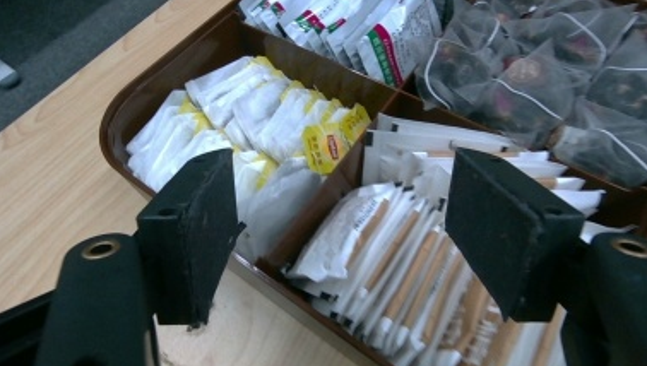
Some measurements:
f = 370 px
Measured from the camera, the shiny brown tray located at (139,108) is 21.4 cm away.
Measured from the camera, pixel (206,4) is 34.8 cm away.
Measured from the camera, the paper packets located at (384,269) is 15.7 cm away.
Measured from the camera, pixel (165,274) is 7.5 cm away.
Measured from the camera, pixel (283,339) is 19.3 cm away.
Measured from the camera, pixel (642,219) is 15.8 cm away.
